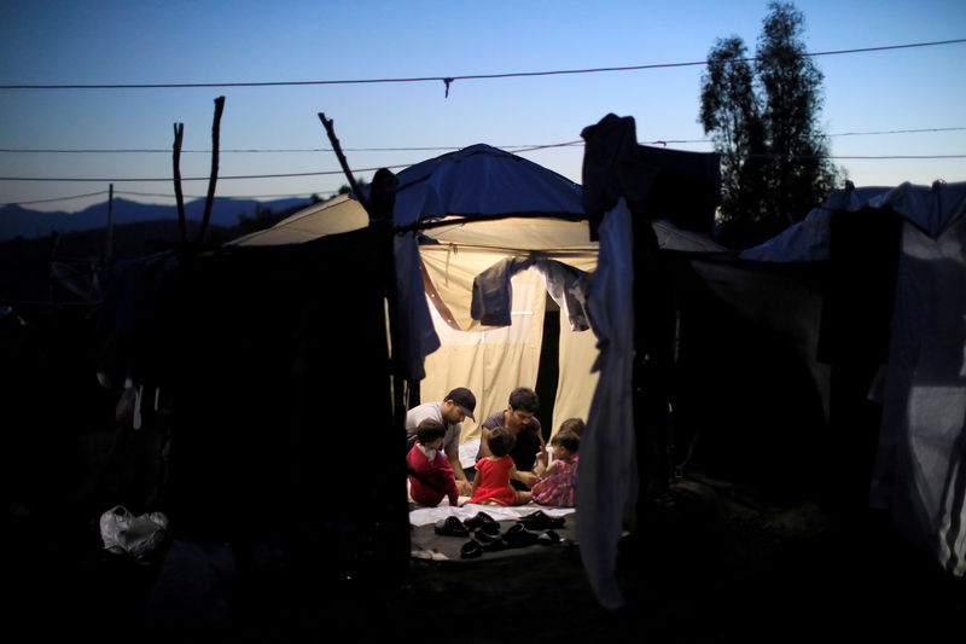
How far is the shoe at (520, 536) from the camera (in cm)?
530.1
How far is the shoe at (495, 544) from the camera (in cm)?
515.2
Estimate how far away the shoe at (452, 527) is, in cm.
553.5
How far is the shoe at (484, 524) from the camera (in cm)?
568.8
